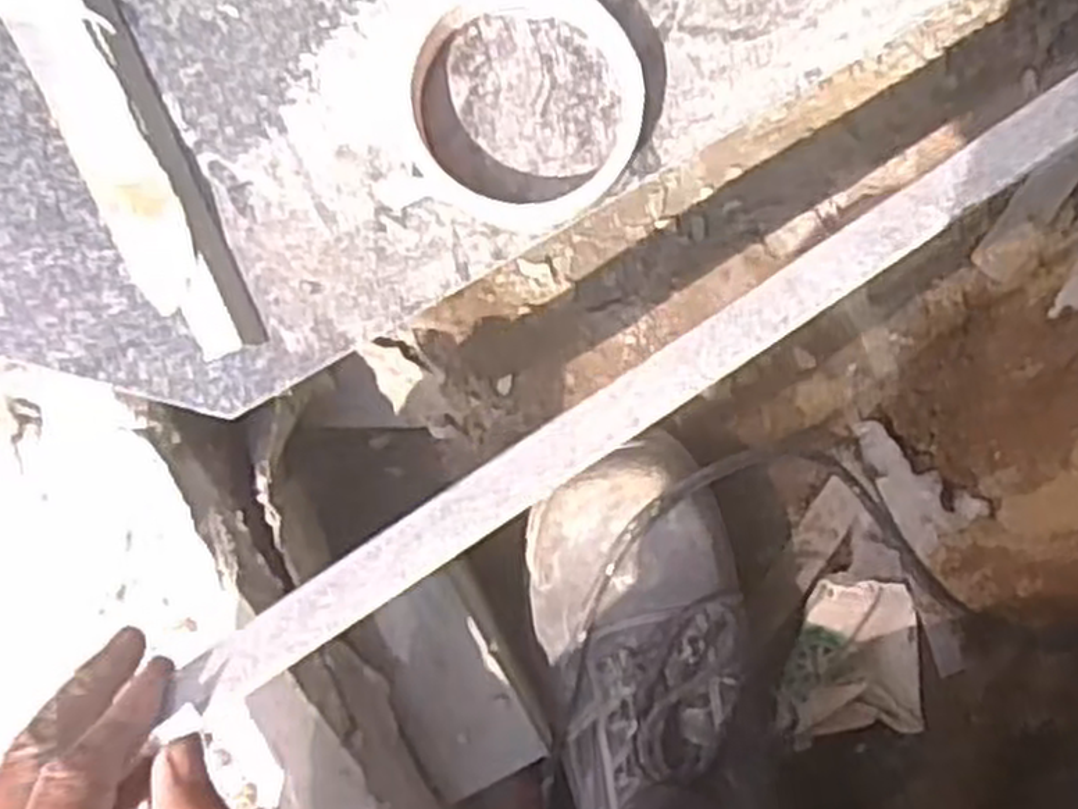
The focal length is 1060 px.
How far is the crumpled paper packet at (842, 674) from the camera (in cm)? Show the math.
Endpoints: (828, 578), (828, 737)
Real size ≈ 8.8 cm
Apparent size = 737 - 578 = 159 px
Distance from the camera = focal length · real size / apparent size = 1060 · 8.8 / 159 = 58.7 cm
